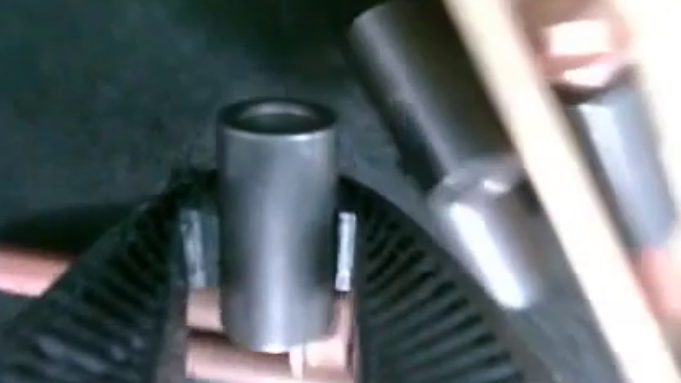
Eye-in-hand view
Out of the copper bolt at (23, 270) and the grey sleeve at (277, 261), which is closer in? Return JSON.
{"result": "grey sleeve"}
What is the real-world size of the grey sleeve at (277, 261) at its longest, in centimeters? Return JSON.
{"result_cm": 4}
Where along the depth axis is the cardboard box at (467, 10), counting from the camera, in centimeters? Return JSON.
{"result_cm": 11}
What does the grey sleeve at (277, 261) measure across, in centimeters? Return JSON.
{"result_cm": 2}
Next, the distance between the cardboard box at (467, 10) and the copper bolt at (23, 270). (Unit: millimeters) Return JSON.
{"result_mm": 108}
